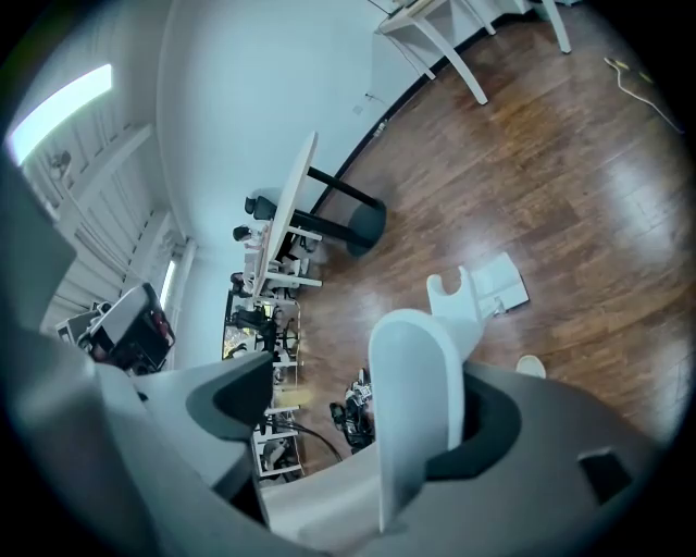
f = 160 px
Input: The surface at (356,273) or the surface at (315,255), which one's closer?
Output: surface at (356,273)
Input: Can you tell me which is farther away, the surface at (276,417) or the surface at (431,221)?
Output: surface at (276,417)
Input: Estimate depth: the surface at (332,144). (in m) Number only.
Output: 1.71
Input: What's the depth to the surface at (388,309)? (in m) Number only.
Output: 1.10
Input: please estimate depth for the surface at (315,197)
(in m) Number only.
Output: 2.50
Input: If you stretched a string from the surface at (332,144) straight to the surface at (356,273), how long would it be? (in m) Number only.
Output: 1.65
